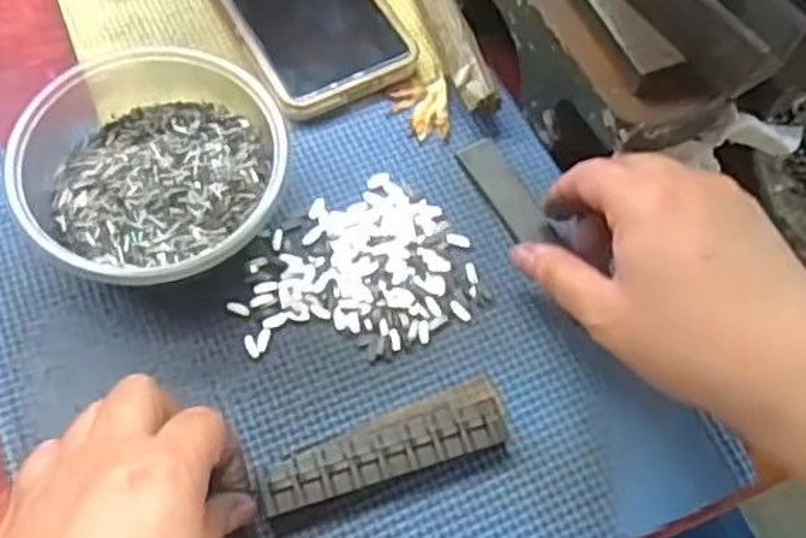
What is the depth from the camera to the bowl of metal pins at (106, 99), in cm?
37.8
